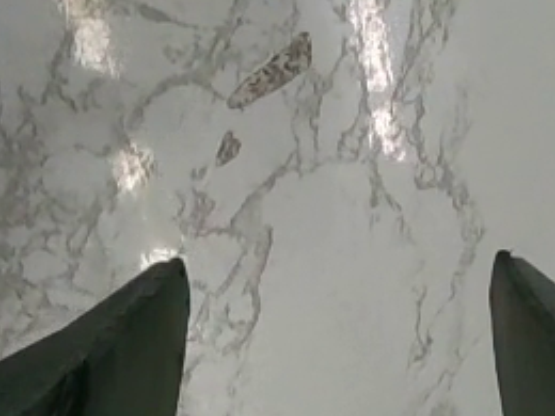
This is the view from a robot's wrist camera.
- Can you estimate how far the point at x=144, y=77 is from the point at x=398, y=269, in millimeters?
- ~98 mm
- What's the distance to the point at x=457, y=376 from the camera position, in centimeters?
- Roughly 27.0 cm.
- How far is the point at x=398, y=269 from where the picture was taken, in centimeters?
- Its depth is about 24.3 cm.
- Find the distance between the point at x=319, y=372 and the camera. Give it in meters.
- That's 0.238 m.
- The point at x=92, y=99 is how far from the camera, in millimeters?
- Estimated at 181 mm.
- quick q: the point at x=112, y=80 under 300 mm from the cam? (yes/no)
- yes
